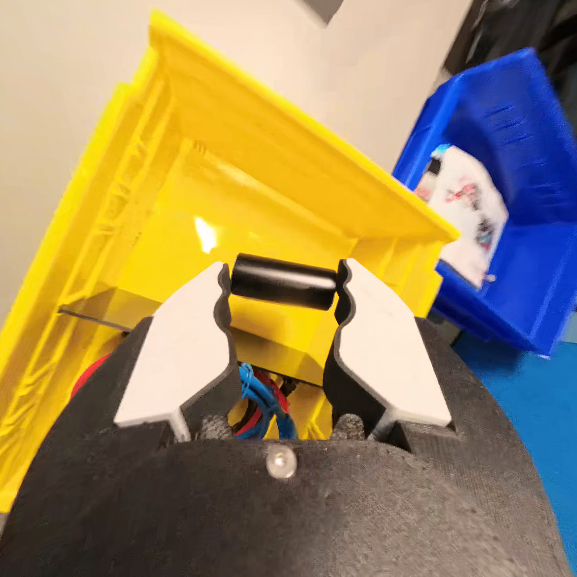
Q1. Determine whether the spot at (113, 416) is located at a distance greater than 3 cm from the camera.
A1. Yes.

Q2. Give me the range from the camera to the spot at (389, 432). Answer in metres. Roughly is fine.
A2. 0.06 m.

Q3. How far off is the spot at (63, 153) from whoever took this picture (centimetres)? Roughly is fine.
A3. 18 cm.

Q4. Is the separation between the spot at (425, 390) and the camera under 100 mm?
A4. Yes.

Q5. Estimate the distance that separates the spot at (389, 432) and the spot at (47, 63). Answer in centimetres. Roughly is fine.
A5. 29 cm.

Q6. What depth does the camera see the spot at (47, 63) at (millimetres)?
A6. 171 mm.

